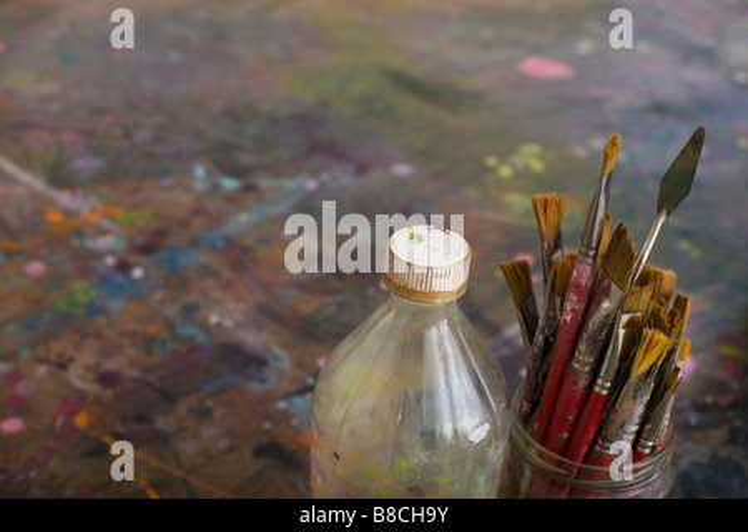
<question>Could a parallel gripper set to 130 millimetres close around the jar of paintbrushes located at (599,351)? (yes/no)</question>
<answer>Yes</answer>
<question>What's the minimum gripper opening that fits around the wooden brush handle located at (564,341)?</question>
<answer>Roughly 8 millimetres</answer>
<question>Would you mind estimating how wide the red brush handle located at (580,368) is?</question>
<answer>Roughly 12 millimetres</answer>
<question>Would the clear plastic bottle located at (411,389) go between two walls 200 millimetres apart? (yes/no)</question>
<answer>Yes</answer>
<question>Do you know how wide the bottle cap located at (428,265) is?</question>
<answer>Roughly 32 millimetres</answer>
